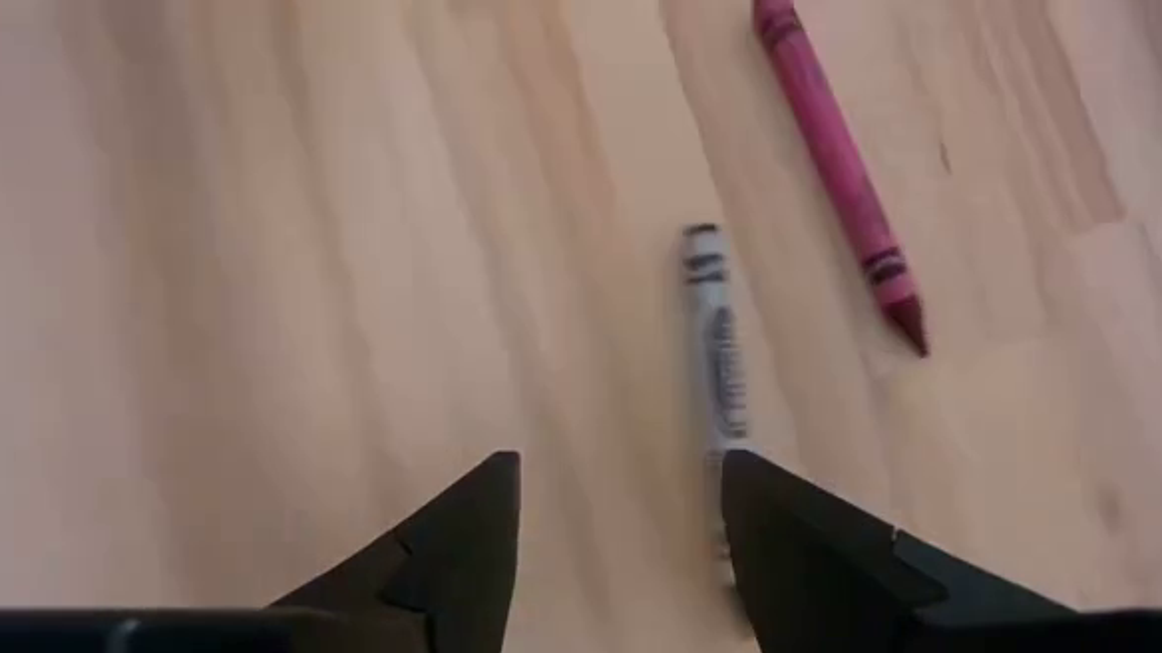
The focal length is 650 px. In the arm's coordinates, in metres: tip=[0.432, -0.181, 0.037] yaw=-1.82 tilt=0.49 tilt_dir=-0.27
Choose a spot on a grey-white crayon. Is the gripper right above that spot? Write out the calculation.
Grey-white crayon: pixel (715, 347)
Spot straight below the gripper: (609, 465)
Error right in the picture ≈ 0.025 m
Error up in the picture ≈ 0.027 m
Picture right, in the arm's axes = (cos(yaw), sin(yaw)) = (cos(-1.82), sin(-1.82)) = (-0.247, -0.969)
Picture up, in the arm's axes = (-sin(yaw), cos(yaw)) = (0.969, -0.247)
Move = error right · picture right + error up · picture up = 0.025 · (-0.247, -0.969) + 0.027 · (0.969, -0.247) = (0.020, -0.031) m
Target = tip + move = (0.432, -0.181) + (0.020, -0.031) = (0.452, -0.212) m
Distance to move = √(0.020² + (-0.031)²) = 0.037 m
Lined up (within 0.02 m)? 0.037 ≥ 0.02, so no
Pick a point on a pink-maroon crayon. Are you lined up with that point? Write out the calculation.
Pink-maroon crayon: pixel (780, 28)
Spot straight below the gripper: (609, 465)
Error right in the picture ≈ 0.041 m
Error up in the picture ≈ 0.103 m
Picture right, in the arm's axes = (cos(yaw), sin(yaw)) = (cos(-1.82), sin(-1.82)) = (-0.247, -0.969)
Picture up, in the arm's axes = (-sin(yaw), cos(yaw)) = (0.969, -0.247)
Move = error right · picture right + error up · picture up = 0.041 · (-0.247, -0.969) + 0.103 · (0.969, -0.247) = (0.090, -0.065) m
Target = tip + move = (0.432, -0.181) + (0.090, -0.065) = (0.522, -0.246) m
Distance to move = √(0.090² + (-0.065)²) = 0.111 m
Lined up (within 0.02 m)? 0.111 ≥ 0.02, so no
